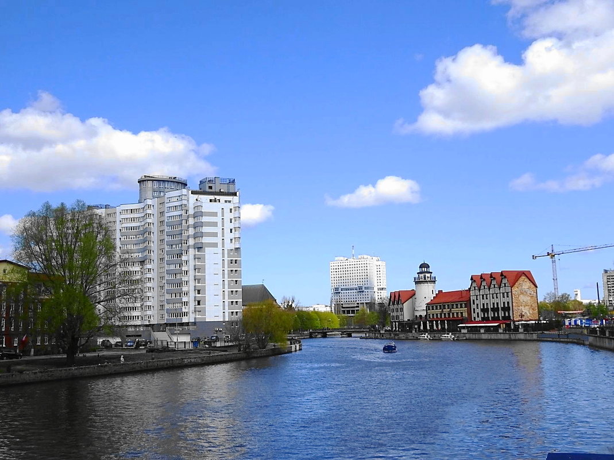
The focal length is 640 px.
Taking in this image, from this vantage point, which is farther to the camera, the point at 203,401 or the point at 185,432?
the point at 203,401

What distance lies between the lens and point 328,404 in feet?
192

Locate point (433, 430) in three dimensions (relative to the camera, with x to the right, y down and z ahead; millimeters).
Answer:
(8723, 13775, 43844)

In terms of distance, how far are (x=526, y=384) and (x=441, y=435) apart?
29.3 metres

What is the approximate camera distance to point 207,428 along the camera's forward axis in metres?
46.1

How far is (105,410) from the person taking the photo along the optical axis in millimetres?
54844

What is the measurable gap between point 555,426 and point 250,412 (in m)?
24.1

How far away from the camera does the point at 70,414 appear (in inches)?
2058

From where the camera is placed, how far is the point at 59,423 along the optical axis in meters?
48.2

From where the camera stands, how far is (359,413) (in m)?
52.3

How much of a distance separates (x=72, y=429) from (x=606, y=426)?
36.9 m

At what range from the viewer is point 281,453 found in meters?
38.2

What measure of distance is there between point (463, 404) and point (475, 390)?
32.2 ft

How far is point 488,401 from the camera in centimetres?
5609

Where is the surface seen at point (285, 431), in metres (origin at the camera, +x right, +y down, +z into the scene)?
(-1.54, 14.21, 44.97)

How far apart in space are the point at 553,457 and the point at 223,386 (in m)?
53.3

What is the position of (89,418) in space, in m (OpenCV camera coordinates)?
(-17.16, 14.94, 50.44)

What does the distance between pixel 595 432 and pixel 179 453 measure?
2626 cm

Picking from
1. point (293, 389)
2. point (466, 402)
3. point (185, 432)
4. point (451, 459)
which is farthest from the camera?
point (293, 389)

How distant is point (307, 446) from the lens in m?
40.1

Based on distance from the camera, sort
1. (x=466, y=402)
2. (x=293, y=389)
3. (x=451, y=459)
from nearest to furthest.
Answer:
(x=451, y=459) → (x=466, y=402) → (x=293, y=389)

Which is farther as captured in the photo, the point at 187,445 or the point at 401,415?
the point at 401,415
